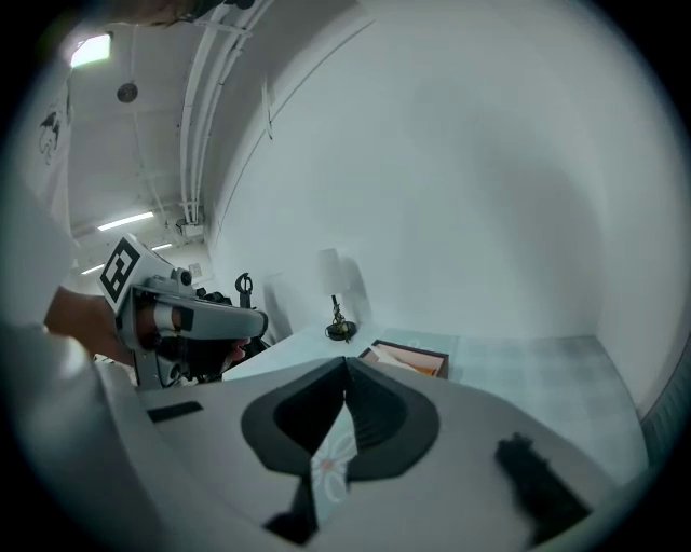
> How far is the box near x=407, y=358 to the spot at x=236, y=270, in inches? Use a full sentence.
The box near x=407, y=358 and the spot at x=236, y=270 sit about 100.1 inches from each other.
> Which one is less deep in the scene, the spot at x=357, y=142 or the box near x=407, y=358? Use a full sentence.
Between the spot at x=357, y=142 and the box near x=407, y=358, the lens is nearest to the box near x=407, y=358.
> Can you tell how far the spot at x=353, y=287 is from the camera, in inches? Use a full sentence.
Relative to the camera, the spot at x=353, y=287 sits at a depth of 29.6 inches.
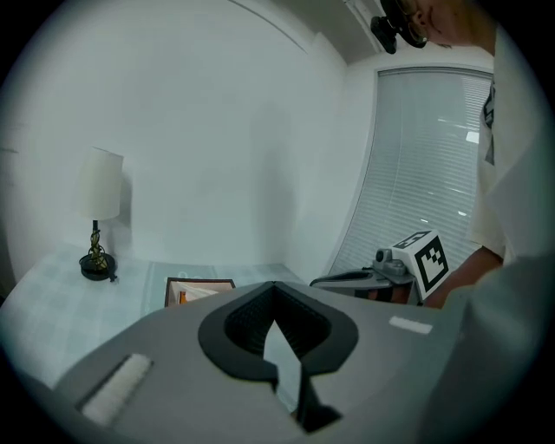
> How far is the box near x=198, y=290 to the spot at x=241, y=153, in inches? Use a full sentence.
The box near x=198, y=290 and the spot at x=241, y=153 sit about 20.9 inches from each other.
> Which one is less deep in the scene, the box near x=198, y=290 or the spot at x=216, y=107? Use a full sentence.
Between the box near x=198, y=290 and the spot at x=216, y=107, the lens is nearest to the box near x=198, y=290.
> Can you tell how far the spot at x=372, y=154 is from the camera, in inches? Use a full sentence.
Relative to the camera, the spot at x=372, y=154 sits at a depth of 23.5 inches.
